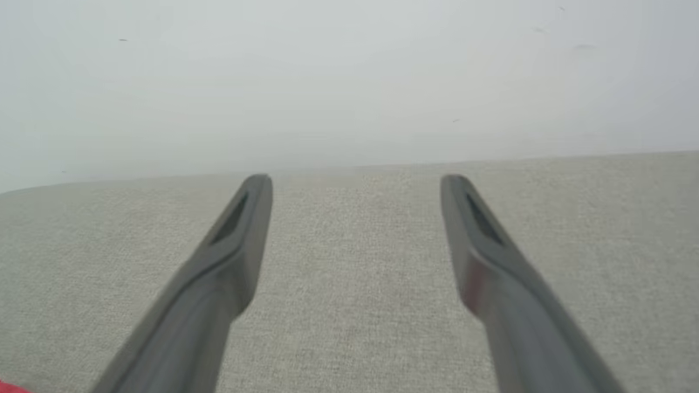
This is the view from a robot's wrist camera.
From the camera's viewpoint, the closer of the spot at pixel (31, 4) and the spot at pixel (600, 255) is the spot at pixel (600, 255).
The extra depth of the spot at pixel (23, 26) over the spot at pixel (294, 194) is 8.0 inches.
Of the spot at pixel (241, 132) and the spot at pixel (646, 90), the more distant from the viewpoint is the spot at pixel (241, 132).
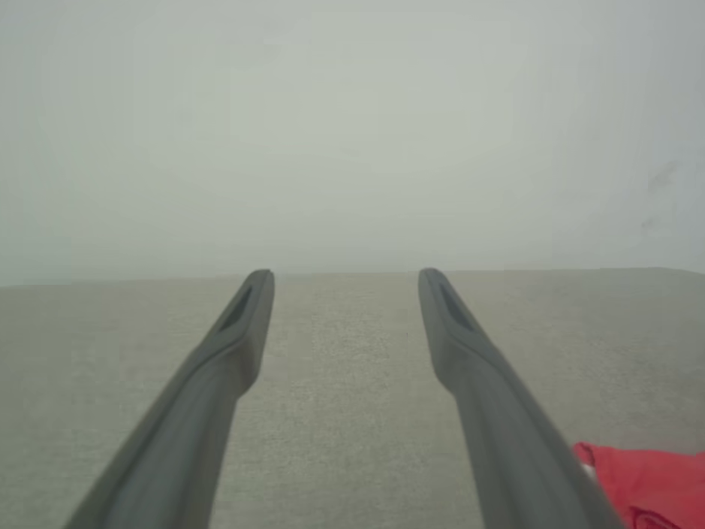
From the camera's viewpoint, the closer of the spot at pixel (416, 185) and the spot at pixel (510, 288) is the spot at pixel (510, 288).
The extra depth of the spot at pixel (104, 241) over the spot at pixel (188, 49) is 3.6 inches.
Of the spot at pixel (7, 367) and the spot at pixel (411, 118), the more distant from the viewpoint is the spot at pixel (411, 118).
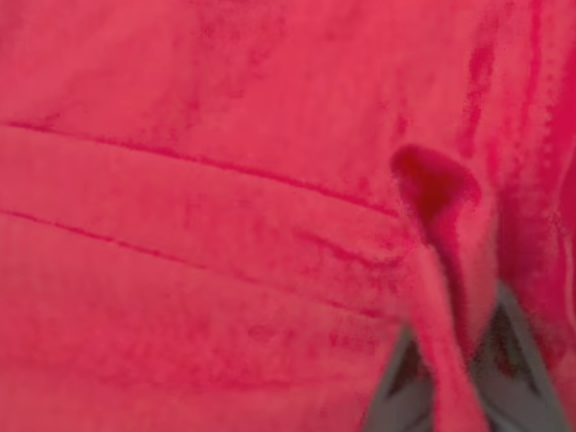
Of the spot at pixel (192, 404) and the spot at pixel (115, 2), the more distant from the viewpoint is the spot at pixel (115, 2).
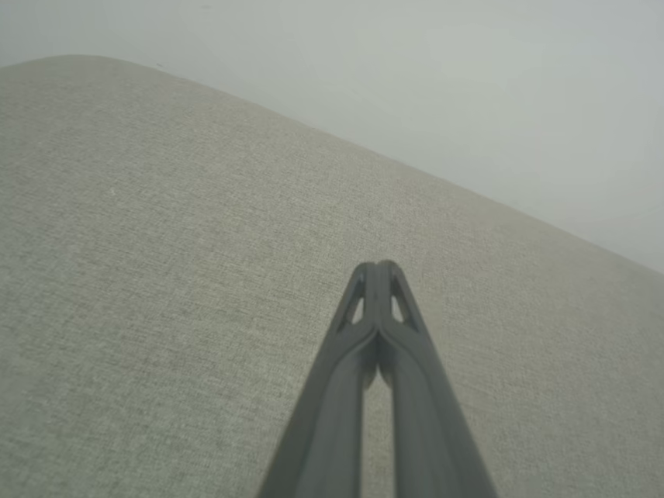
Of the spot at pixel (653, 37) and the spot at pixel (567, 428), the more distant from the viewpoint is the spot at pixel (653, 37).
